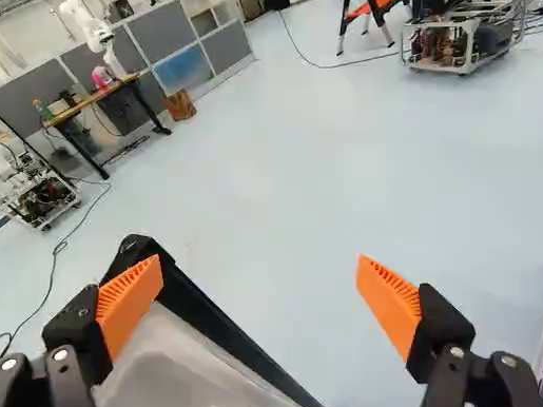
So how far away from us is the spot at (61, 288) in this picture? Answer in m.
1.57
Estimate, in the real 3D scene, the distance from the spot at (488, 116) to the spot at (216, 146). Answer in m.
1.95
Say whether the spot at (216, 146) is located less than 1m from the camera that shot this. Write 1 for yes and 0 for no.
0
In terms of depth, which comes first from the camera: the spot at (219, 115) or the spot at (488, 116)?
spot at (488, 116)
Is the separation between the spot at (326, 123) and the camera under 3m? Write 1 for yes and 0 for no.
1
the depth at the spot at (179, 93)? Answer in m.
3.14
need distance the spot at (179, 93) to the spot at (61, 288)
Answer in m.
2.51
